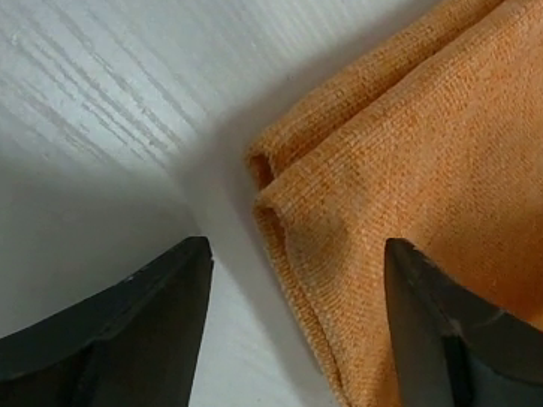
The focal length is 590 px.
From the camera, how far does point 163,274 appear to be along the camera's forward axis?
0.118m

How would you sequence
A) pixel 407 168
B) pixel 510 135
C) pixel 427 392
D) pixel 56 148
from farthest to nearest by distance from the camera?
pixel 510 135, pixel 407 168, pixel 56 148, pixel 427 392

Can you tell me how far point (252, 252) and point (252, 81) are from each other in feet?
0.153

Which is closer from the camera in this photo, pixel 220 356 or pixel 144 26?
pixel 144 26

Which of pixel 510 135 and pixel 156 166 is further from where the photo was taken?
pixel 510 135

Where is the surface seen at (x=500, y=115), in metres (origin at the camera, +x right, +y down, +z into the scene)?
(0.076, -0.029, 0.188)

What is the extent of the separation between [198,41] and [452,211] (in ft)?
0.321

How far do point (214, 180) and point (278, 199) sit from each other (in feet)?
0.076

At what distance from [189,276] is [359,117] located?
0.191 feet

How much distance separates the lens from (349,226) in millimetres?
153

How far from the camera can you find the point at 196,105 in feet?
0.472

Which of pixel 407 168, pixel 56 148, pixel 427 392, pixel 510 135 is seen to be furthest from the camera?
pixel 510 135

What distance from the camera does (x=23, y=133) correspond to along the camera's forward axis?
0.123m

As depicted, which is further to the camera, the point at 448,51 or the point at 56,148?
the point at 448,51

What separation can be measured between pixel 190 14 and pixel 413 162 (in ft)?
0.235

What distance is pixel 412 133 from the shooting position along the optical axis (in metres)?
0.157

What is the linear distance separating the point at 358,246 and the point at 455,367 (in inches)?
3.20

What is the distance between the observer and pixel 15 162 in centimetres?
12.3

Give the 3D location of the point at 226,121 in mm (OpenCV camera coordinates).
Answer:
(-11, -21, 150)

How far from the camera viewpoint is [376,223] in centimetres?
16.0

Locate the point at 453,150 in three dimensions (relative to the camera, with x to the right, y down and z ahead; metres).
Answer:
(0.056, -0.016, 0.175)

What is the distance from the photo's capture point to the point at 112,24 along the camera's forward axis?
0.128 m

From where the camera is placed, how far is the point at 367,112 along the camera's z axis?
0.150m
